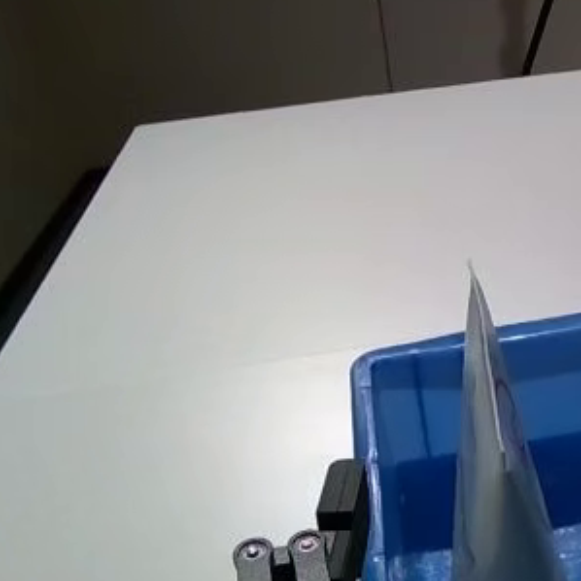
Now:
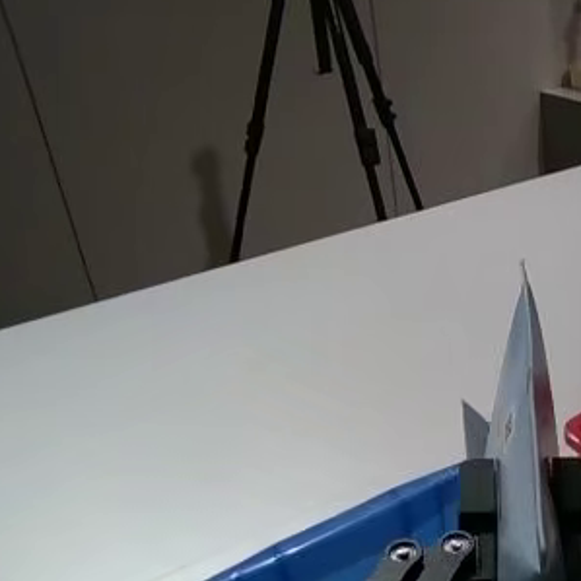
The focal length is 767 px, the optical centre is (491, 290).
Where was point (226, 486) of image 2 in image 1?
[442, 278]
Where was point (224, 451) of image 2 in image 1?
[449, 245]
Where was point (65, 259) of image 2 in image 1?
[367, 67]
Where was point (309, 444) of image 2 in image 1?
[535, 256]
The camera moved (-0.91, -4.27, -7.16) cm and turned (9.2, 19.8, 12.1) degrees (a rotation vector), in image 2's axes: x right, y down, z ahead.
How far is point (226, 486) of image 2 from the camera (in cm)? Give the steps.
In image 1: (442, 278)
Lens distortion: small
With the camera's turn undone = (442, 278) rotated by (-9.2, -19.8, -12.1) degrees = (170, 449)
Parallax in x = 170 - 226 = -56 px
Pixels from centre = 170 - 491 = -321 px
Depth = (focal length * move right - pixels from centre * move ahead) / parallax = (767 * (-0.91) - (-321) * (-7.16)) / (-56) = (-697.97 - 2298.36) / (-56) = -2996.33 / (-56) = 53.5 cm
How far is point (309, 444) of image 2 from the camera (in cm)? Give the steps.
In image 1: (535, 256)
Lens distortion: small
With the camera's turn undone = (535, 256) rotated by (-9.2, -19.8, -12.1) degrees = (269, 401)
Parallax in y = 401 - 444 = -43 px
Pixels from centre = 401 - 290 = 111 px
Depth = (focal length * move down - pixels from centre * move ahead) / parallax = (767 * (-4.27) - 111 * (-7.16)) / (-43) = (-3275.09 - (-794.76)) / (-43) = -2480.33 / (-43) = 57.7 cm
